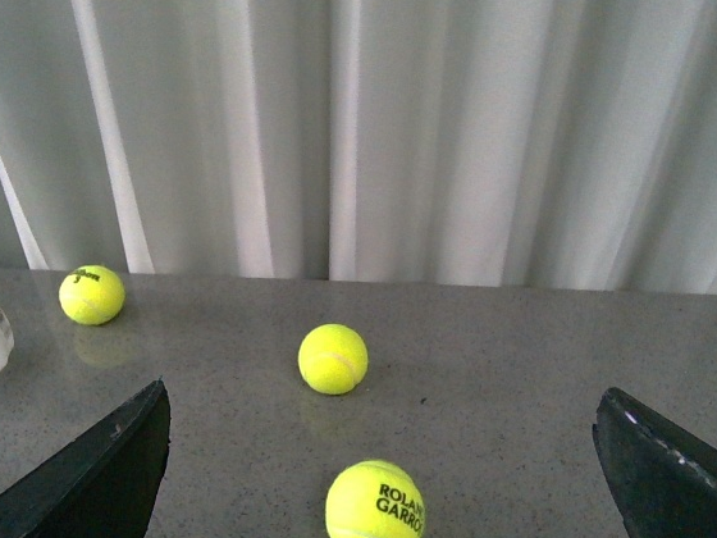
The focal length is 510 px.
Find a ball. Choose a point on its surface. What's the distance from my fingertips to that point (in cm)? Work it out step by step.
Where the fingertips would meet: at (372, 398), depth ≈ 10.0 cm
Ball: at (375, 509), depth ≈ 33.1 cm
Ahead = object depth − fingertip depth = 33.1 − 10.0 = 23.1 cm
Right of the fingertips ≈ 2.1 cm
Down from the fingertips ≈ 12.4 cm
Total distance = √(ahead² + right² + down²) = √(23.1² + 2.1² + 12.4²) = 26.3 cm
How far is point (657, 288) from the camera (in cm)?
73.1
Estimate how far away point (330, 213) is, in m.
0.670
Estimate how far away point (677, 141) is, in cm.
61.7
